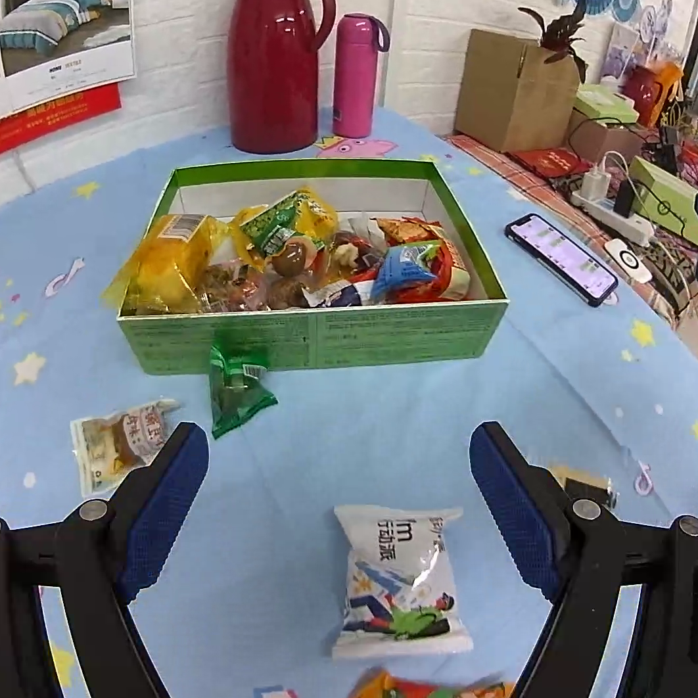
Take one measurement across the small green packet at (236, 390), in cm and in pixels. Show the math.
Physical size ≈ 3.9 cm
Opposite edges: (210, 392), (266, 389)
Size in pixels = √((266 - 210)² + (392 - 389)²) = 56 px
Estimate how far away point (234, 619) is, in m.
0.19
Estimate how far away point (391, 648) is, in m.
0.17
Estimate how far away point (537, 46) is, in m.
0.59
